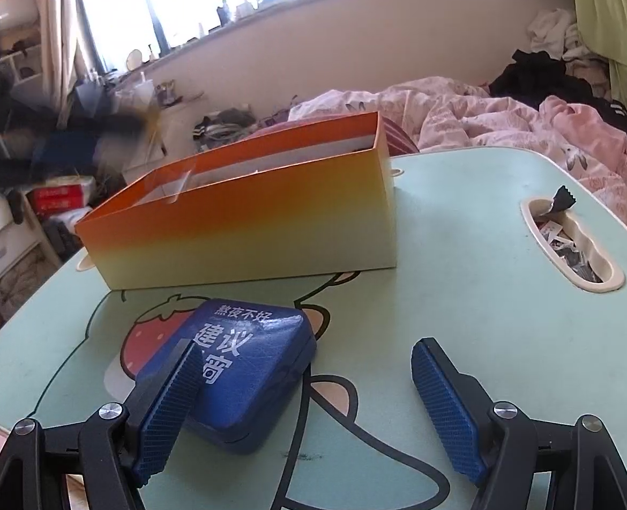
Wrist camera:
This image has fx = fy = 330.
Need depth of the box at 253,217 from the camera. 15 cm
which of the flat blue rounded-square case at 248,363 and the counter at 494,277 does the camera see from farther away The counter
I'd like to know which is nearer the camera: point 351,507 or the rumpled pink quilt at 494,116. Point 351,507
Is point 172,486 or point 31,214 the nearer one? Point 172,486
